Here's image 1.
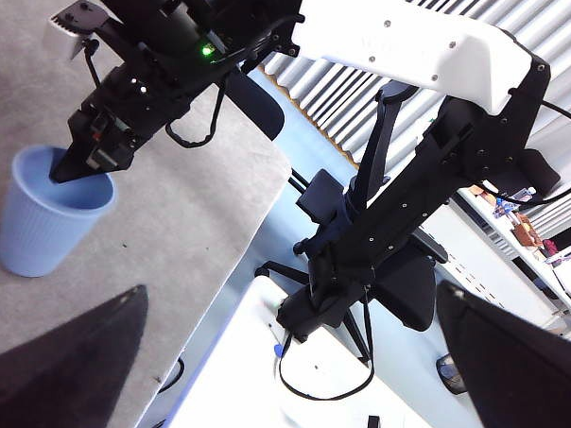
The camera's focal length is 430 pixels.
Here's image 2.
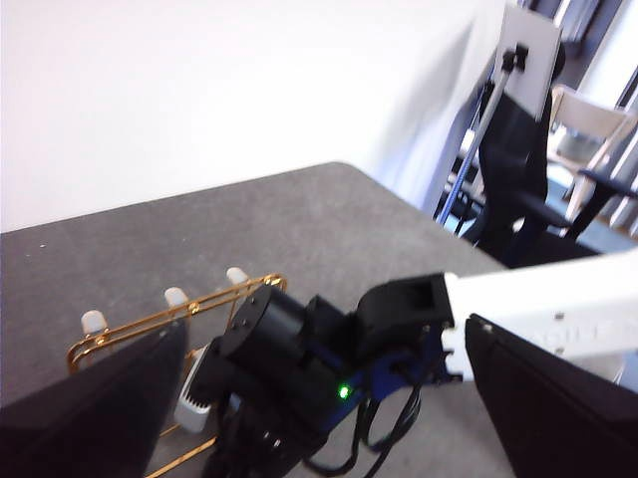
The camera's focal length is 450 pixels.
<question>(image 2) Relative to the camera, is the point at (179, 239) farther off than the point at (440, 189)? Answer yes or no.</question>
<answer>no</answer>
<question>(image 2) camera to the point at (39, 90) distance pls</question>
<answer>The point at (39, 90) has a depth from the camera of 649mm.</answer>
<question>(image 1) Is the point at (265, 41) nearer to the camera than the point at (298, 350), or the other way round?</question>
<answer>Between the point at (298, 350) and the point at (265, 41), the one closer to the camera is the point at (265, 41).</answer>
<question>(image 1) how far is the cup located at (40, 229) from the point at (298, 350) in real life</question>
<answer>The straight-line distance between the point at (298, 350) and the cup located at (40, 229) is 385mm.</answer>
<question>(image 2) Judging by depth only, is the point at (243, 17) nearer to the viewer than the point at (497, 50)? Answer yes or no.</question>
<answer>yes</answer>
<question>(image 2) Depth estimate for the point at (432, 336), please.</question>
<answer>The range from the camera to the point at (432, 336) is 284mm.</answer>
